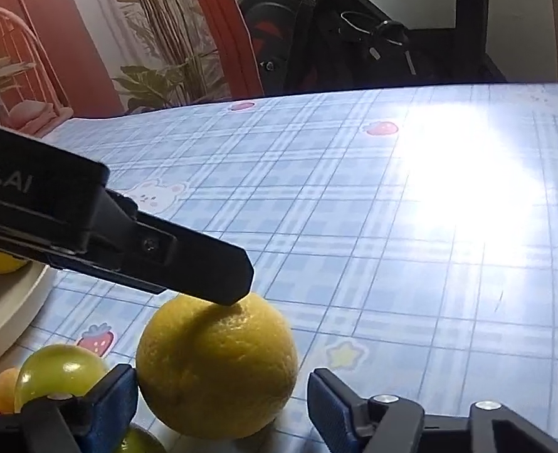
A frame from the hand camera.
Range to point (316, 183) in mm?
324 mm
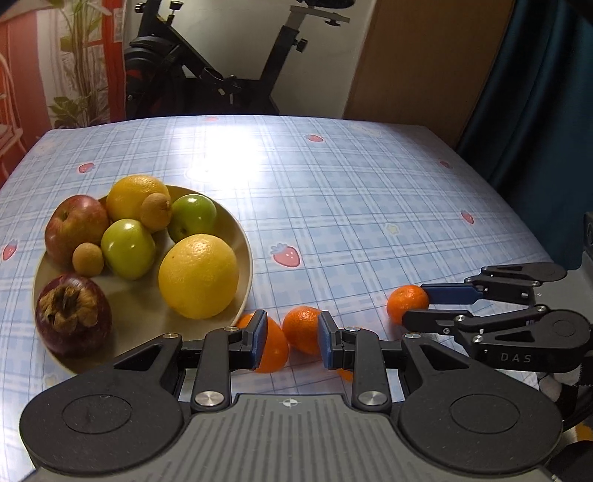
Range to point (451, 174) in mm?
425 mm
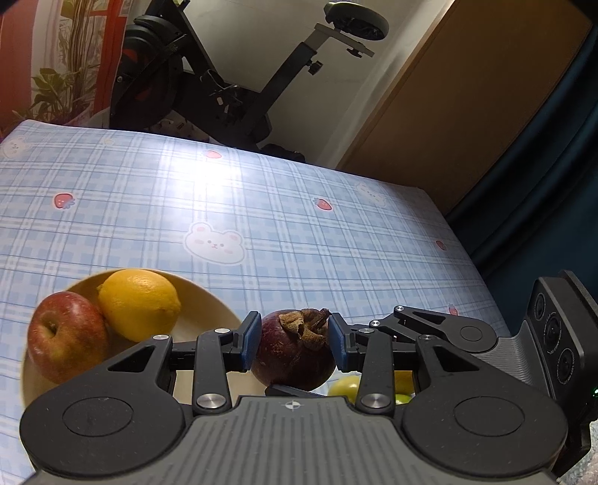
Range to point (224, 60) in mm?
900 mm
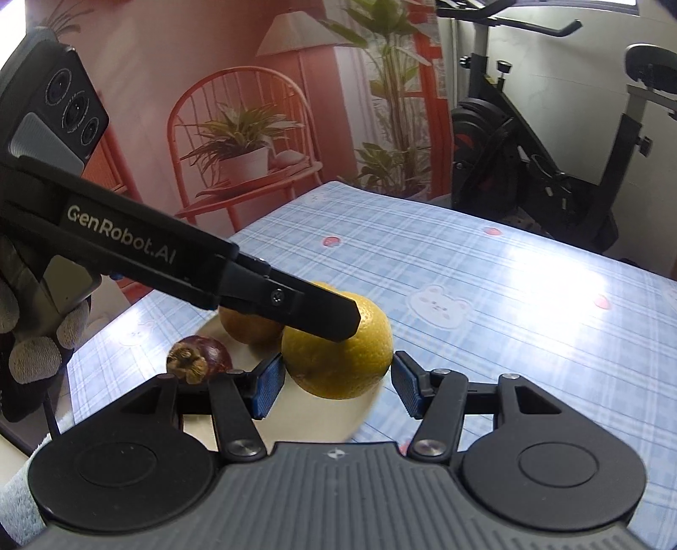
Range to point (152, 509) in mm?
35 mm
